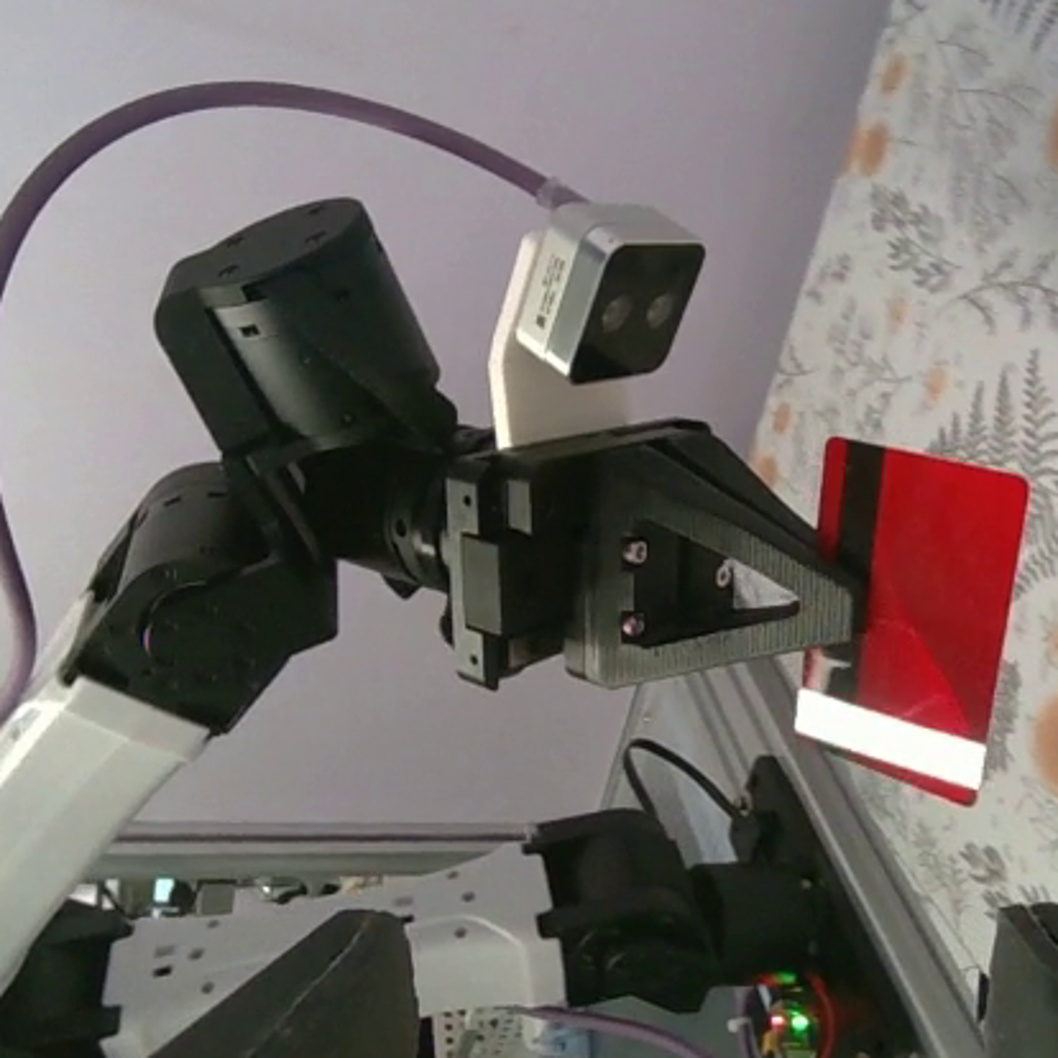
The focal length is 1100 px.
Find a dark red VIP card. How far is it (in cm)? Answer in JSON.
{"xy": [923, 514], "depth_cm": 26.1}
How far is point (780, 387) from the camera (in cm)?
68.9
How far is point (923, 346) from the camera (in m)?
0.539
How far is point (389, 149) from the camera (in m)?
0.616
